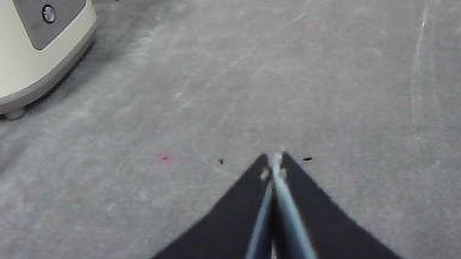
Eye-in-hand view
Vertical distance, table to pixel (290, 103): 0 mm.
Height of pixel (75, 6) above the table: 50 mm.
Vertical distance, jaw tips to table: 125 mm.
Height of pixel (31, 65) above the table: 39 mm.
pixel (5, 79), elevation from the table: 38 mm.
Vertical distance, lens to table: 216 mm.
